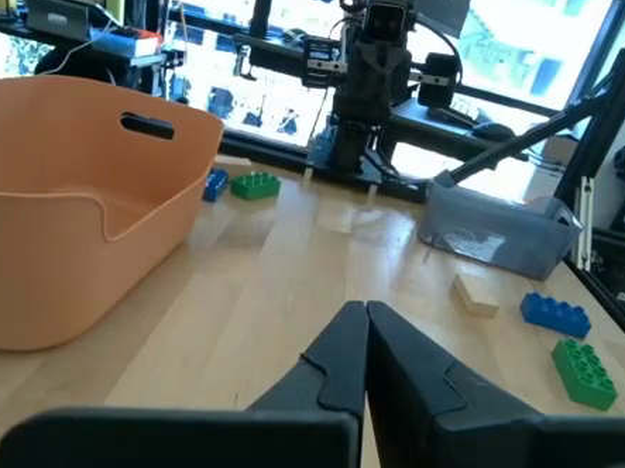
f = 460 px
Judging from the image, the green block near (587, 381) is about 0.066m long.
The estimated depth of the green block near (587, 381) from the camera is 0.380m.
